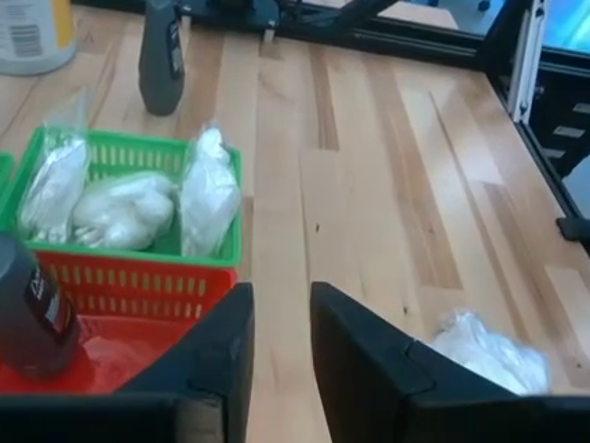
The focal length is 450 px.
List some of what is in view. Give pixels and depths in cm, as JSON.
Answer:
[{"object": "small dark bottle", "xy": [22, 307], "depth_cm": 19.4}]

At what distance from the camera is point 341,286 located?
35.6 centimetres

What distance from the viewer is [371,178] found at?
0.448 m

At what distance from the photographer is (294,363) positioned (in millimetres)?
304

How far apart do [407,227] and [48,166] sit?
0.980 feet

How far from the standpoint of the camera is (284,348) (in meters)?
0.309

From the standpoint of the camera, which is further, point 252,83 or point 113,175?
point 252,83

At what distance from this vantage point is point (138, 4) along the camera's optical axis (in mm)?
547

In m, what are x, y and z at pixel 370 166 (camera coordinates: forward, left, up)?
(0.460, -0.074, 0.056)

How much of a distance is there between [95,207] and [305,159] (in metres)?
0.214

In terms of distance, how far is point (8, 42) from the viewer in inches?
15.60

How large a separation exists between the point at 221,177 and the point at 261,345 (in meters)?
0.119

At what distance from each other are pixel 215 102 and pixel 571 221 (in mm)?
375

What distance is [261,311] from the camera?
0.323 meters

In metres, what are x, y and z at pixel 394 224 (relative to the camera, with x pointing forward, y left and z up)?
(0.414, -0.089, -0.002)

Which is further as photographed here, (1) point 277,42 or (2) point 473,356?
(1) point 277,42

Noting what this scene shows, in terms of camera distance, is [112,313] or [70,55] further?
[70,55]

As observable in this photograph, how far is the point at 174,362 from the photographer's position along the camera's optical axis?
64 mm
